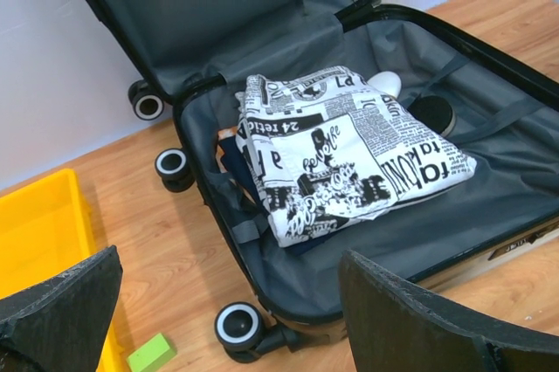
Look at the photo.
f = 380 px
Question: A horizontal scan of the image sees the wheel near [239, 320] before the small green block near [155, 354]. At which edge, left or right, does the scan finish?
Answer: Left.

Question: To grab the small green block near [155, 354] from the side while staying clear of the wheel, approach from its right or left side, camera's view?
Answer: Left.

